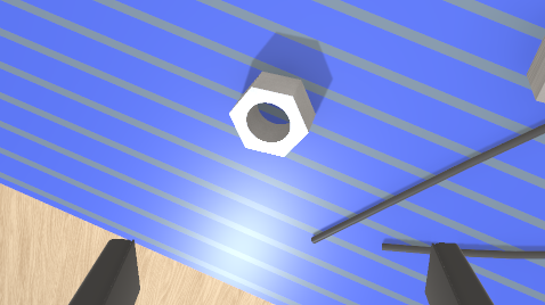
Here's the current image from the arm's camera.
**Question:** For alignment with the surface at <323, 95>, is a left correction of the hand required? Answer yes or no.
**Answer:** no

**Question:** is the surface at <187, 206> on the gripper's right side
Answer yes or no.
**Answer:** no

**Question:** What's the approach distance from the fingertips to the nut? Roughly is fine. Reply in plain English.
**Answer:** 13 cm ahead.

